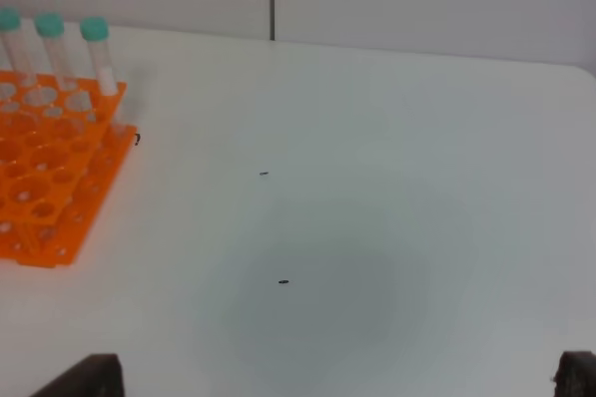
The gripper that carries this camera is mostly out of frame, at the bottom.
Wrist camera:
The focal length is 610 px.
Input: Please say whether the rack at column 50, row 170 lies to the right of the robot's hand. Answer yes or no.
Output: No
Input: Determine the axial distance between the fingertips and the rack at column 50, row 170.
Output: 35.3 centimeters
